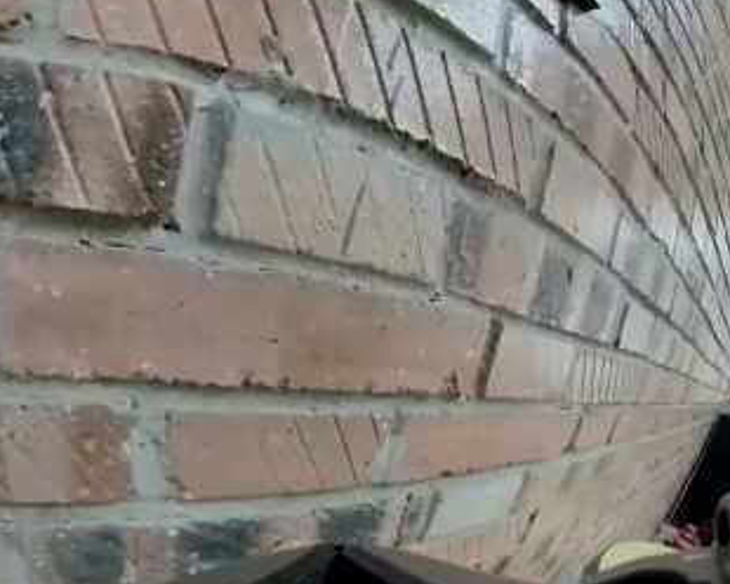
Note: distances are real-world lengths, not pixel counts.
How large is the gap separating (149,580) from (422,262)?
0.707 ft

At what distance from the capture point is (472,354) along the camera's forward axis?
208 mm

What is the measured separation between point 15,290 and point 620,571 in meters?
0.31

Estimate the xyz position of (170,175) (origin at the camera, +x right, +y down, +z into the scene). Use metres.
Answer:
(-0.066, -0.043, 0.115)

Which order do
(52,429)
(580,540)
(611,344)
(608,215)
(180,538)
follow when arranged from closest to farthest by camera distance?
1. (52,429)
2. (180,538)
3. (608,215)
4. (611,344)
5. (580,540)

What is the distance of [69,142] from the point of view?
0.315ft

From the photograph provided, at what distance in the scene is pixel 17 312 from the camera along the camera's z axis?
9.2cm

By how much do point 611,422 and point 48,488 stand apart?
0.52m

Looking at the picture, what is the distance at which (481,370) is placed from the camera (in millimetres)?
215

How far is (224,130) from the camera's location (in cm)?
12.3

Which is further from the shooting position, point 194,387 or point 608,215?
point 608,215

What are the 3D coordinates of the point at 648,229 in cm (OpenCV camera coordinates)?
(28.2, -7.6, 31.8)

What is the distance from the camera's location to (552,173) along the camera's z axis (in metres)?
0.22

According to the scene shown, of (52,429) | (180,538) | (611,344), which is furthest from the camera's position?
(611,344)

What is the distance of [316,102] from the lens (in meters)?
0.14

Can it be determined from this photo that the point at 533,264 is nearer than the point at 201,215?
No

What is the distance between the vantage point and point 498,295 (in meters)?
0.21

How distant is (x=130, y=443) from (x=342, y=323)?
0.345 ft

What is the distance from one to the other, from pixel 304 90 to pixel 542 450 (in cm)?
32.5

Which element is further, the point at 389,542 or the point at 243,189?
the point at 389,542

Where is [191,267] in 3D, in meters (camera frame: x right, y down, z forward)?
(-0.063, -0.011, 0.123)

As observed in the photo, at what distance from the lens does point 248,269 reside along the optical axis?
0.14 meters

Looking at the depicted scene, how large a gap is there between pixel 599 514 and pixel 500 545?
346mm
